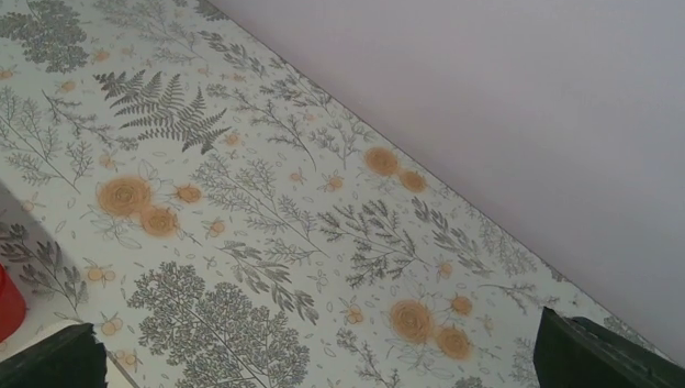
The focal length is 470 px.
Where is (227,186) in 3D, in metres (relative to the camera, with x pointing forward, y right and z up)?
(0.452, -0.111, 0.007)

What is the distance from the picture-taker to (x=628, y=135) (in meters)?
0.382

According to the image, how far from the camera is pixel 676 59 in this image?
331 millimetres

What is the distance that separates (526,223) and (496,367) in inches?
6.18

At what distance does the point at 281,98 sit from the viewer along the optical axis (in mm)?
540

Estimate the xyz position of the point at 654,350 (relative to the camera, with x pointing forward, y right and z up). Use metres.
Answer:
(0.475, 0.305, -0.152)

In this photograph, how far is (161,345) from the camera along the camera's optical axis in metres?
0.354

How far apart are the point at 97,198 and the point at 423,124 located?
1.098 feet

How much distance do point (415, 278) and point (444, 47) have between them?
0.723 feet

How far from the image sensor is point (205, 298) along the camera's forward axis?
38.4cm

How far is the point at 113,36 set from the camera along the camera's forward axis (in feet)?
1.735

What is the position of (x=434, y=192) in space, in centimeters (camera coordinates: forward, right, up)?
(51.8, 9.9, 0.1)

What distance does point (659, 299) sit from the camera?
17.66 inches

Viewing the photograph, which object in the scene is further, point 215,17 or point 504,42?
point 215,17

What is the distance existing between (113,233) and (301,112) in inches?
9.50

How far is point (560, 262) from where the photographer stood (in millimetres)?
498

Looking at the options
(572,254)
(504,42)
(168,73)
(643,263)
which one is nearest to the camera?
(504,42)

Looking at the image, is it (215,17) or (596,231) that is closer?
(596,231)

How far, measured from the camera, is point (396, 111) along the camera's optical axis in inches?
20.84

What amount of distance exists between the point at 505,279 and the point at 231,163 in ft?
0.973

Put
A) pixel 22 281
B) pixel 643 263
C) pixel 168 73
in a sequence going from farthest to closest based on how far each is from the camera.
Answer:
1. pixel 168 73
2. pixel 643 263
3. pixel 22 281

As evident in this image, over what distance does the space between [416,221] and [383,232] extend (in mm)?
42

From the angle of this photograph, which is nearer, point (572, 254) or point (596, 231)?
point (596, 231)
